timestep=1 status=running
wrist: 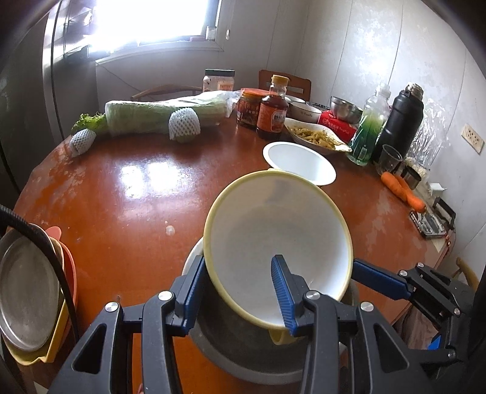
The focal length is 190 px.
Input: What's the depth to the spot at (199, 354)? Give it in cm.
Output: 11.8
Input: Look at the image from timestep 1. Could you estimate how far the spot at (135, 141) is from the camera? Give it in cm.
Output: 33.4
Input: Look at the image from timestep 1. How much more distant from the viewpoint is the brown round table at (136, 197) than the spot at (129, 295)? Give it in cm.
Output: 8.7
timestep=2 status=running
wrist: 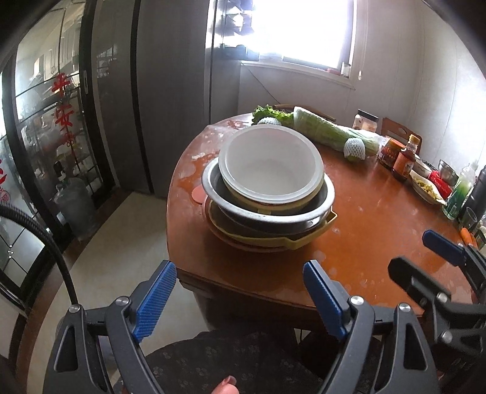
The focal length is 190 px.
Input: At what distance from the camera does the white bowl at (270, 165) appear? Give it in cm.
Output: 22.4
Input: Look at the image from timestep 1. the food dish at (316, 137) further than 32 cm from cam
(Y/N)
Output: Y.
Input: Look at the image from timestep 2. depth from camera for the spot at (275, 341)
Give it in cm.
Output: 26.2
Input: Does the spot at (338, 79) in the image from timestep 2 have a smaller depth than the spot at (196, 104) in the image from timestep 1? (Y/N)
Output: N.
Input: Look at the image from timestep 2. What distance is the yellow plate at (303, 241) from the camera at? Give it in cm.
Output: 15.8
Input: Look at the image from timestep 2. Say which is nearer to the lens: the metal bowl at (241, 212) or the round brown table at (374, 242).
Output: metal bowl
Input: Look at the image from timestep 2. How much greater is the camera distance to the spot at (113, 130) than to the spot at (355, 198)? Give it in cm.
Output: 74.7
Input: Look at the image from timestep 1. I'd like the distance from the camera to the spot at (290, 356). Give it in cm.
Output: 11.0
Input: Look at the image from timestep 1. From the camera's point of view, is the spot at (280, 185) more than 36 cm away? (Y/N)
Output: N.
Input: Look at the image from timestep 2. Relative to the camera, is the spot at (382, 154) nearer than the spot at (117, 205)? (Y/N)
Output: Y.
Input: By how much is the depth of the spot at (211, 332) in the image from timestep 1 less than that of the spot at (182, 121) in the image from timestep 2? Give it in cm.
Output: 79.9
